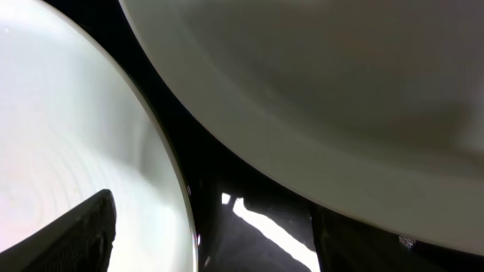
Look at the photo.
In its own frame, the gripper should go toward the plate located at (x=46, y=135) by 7.2 cm to the left and 0.9 cm up.
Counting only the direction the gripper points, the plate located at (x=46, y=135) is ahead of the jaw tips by 3.7 cm.
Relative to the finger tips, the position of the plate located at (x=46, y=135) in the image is higher.
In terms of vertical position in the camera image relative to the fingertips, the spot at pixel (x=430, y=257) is further down.
